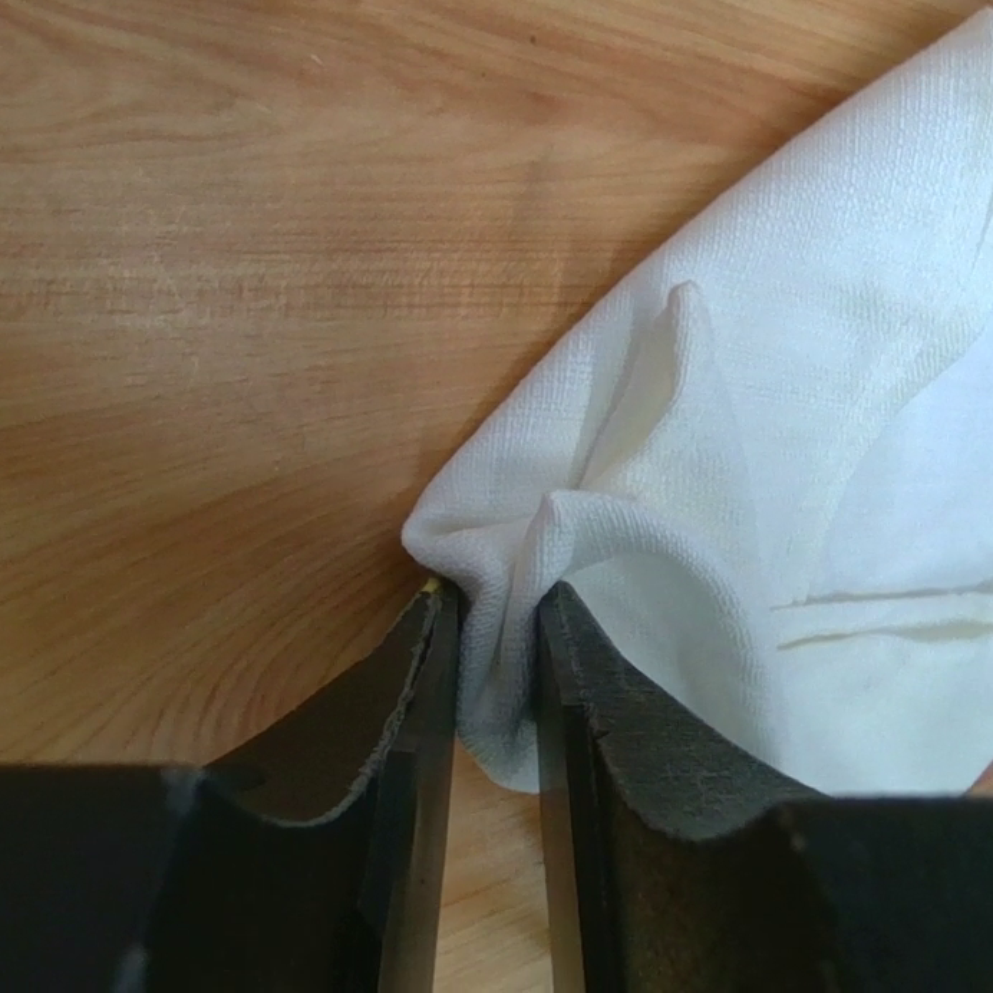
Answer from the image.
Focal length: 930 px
- my fingertips and the cloth at 797,457: how far apart (cm)? No need to be exact.
= 9
